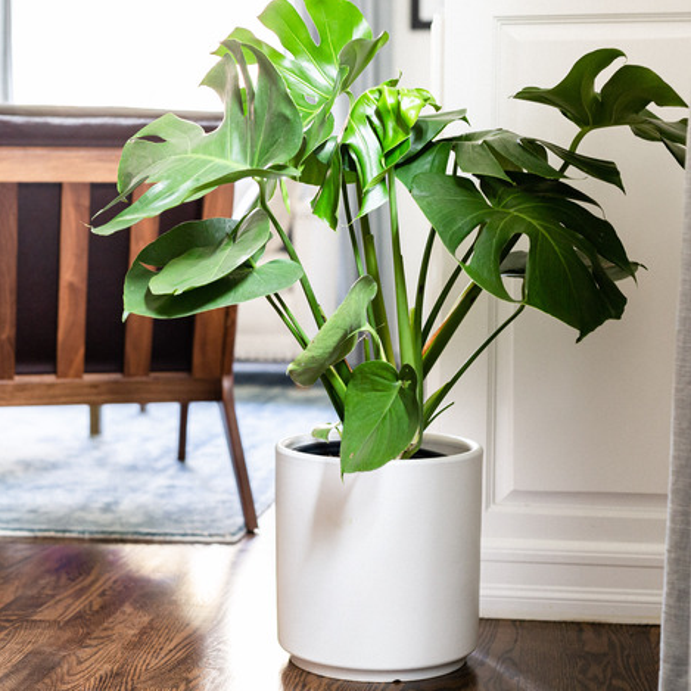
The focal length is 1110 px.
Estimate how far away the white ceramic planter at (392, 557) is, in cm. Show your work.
Endpoints: (427, 434), (427, 678)
Real size ~ 28.5 cm
Size in the image = 678 - 434 = 244 px
Distance = focal length * real size / size in the image = 1110 * 28.5 / 244 = 129.7 cm
